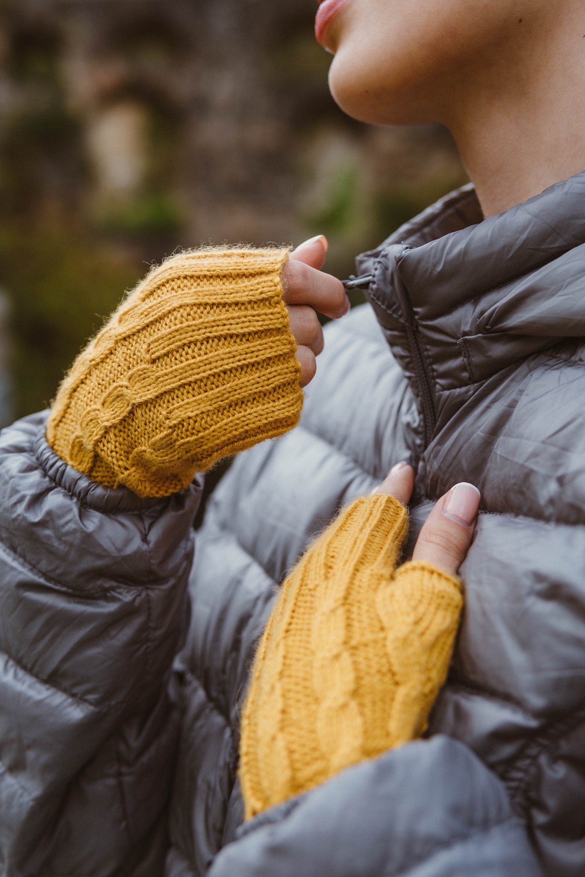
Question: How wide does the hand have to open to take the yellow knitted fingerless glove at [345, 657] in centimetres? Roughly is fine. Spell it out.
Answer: seven centimetres

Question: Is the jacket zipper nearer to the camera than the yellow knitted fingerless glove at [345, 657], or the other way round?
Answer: the yellow knitted fingerless glove

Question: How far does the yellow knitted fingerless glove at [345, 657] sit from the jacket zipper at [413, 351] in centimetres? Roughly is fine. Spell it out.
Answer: sixteen centimetres

